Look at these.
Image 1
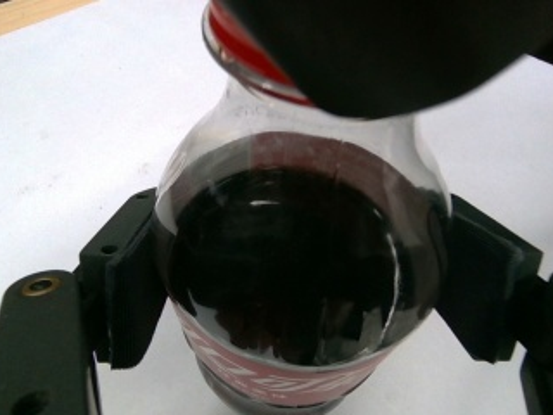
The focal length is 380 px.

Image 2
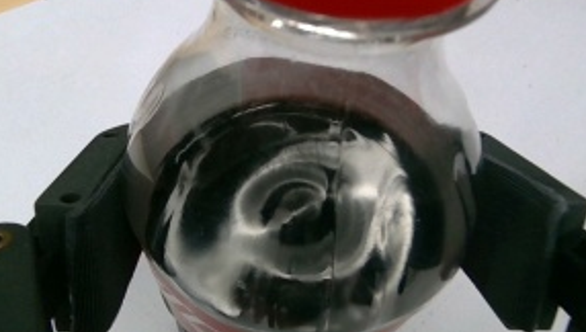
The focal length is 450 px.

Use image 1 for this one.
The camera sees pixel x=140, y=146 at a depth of 27.2 centimeters.
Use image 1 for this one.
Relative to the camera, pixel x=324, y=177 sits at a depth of 6.9 centimeters.
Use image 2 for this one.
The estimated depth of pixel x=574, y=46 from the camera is 25.9 centimeters.
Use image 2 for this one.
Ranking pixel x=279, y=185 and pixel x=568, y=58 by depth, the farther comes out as pixel x=568, y=58.
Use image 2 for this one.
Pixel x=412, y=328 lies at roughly 16.4 centimeters from the camera.
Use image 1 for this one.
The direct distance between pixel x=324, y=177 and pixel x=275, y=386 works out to 4.8 centimeters.
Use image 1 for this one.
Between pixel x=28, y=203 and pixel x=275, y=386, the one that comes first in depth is pixel x=275, y=386.
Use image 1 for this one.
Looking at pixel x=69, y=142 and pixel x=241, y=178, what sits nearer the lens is pixel x=241, y=178.
